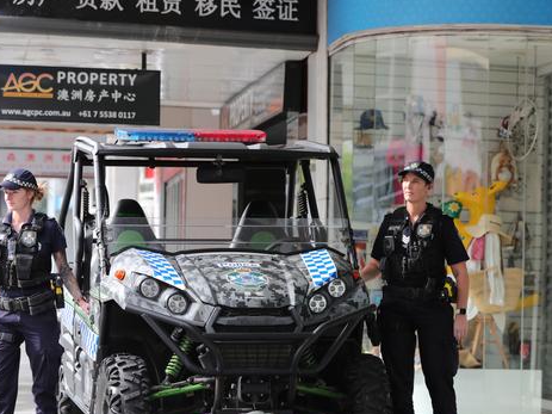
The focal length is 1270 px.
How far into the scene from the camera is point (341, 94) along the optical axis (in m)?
12.6

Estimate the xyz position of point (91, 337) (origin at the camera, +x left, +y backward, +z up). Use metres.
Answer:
(1.09, -7.51, -0.77)

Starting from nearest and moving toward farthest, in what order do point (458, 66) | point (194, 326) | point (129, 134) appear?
1. point (194, 326)
2. point (129, 134)
3. point (458, 66)

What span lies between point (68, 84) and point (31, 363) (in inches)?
210

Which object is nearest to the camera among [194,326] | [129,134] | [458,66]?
[194,326]

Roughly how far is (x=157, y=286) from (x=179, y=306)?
18 centimetres

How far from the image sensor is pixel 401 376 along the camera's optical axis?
8.12 m

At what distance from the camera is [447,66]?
12073 mm

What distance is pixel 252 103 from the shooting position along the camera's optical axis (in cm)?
1573

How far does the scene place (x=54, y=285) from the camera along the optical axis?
8.23m

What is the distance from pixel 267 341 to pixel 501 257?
5890 mm

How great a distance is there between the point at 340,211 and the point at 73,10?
5337 mm

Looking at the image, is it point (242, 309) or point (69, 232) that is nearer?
point (242, 309)

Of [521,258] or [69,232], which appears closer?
[69,232]

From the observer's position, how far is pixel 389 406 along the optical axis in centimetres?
693

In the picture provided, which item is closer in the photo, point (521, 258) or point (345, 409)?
point (345, 409)

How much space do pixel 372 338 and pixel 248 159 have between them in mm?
1396

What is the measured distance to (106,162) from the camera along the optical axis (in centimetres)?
815

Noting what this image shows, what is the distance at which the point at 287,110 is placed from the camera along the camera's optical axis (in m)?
13.7

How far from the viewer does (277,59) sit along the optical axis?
44.9ft

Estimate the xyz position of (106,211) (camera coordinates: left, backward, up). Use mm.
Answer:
(1045, -7860, -29)

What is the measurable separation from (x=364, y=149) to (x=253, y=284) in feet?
18.0

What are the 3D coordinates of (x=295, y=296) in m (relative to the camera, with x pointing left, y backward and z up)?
(-0.10, -6.84, -0.48)
